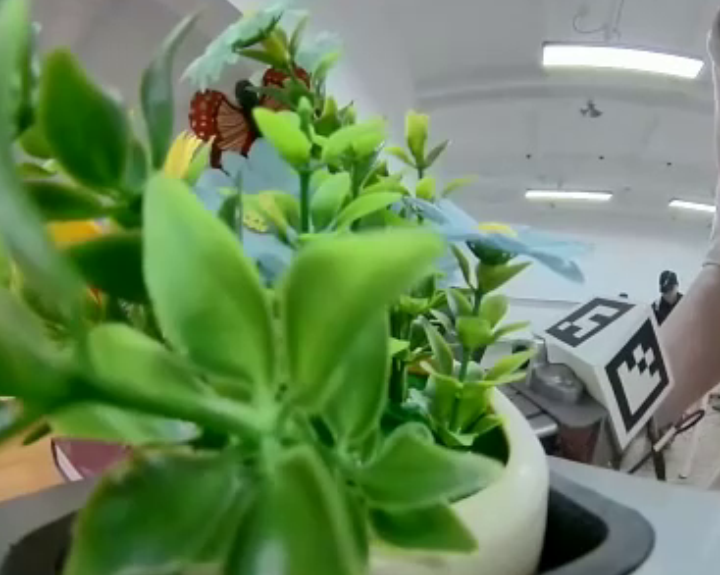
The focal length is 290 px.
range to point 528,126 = 128.3 inches
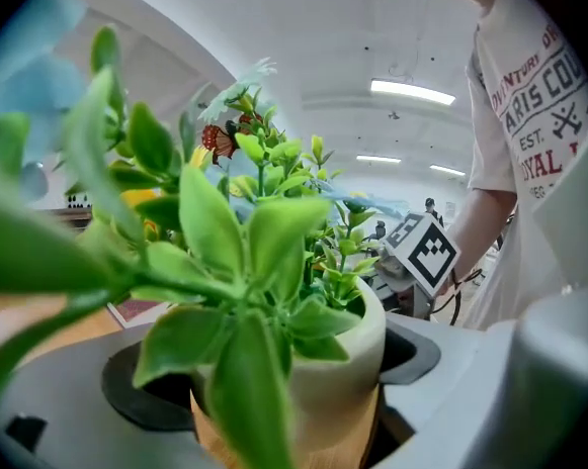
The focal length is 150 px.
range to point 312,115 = 118.4 inches
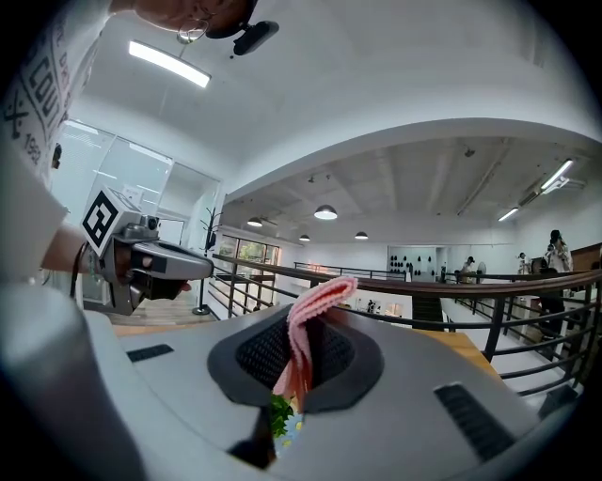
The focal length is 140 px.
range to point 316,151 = 50.7 inches
